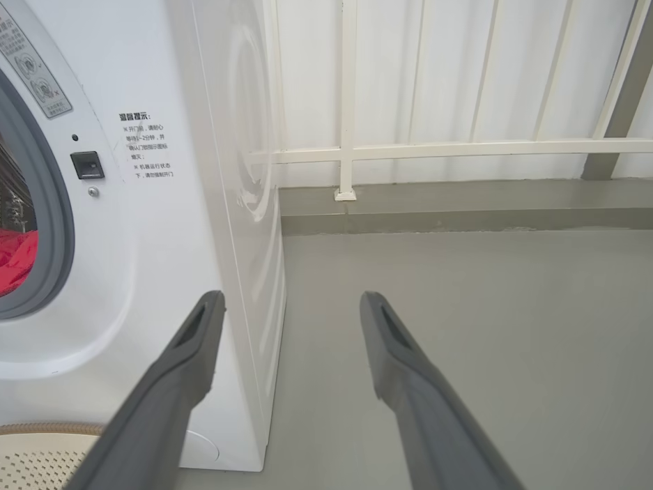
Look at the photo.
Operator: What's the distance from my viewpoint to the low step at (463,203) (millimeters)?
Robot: 1206 millimeters
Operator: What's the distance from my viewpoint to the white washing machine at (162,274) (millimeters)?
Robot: 290 millimeters
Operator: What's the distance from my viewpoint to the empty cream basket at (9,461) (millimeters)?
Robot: 391 millimeters
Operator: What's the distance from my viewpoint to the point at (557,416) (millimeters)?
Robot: 589 millimeters
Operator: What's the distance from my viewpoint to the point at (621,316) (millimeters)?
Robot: 815 millimeters
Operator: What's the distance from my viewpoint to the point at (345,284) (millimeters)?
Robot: 930 millimeters
